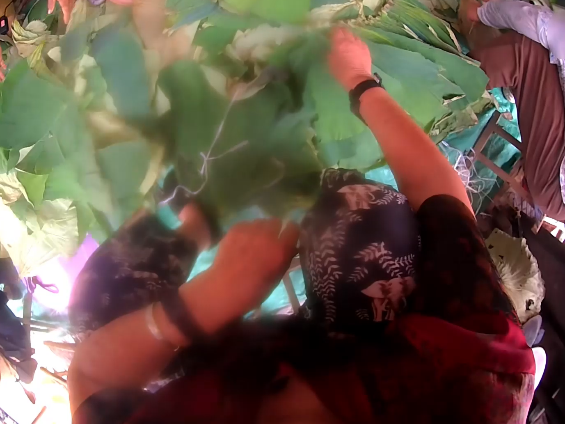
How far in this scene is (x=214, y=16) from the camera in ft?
1.653

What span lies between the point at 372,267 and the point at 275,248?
4.19 inches

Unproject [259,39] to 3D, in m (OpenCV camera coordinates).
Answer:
(-0.049, -0.441, 0.536)

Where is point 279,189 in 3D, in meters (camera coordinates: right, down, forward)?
(-0.008, -0.059, 0.645)

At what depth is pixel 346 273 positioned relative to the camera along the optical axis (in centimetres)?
21.8

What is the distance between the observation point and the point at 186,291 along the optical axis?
23.3cm

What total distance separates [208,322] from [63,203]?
678 millimetres

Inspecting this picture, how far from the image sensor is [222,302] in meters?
0.228

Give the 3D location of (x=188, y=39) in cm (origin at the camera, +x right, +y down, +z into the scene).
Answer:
(-23.5, -44.7, 50.8)

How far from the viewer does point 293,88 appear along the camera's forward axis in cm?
55.2

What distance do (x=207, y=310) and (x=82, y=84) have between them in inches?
25.84

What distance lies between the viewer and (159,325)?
222 mm

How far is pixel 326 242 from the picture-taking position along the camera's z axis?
0.231 metres

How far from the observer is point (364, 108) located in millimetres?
368

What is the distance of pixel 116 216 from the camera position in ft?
2.023
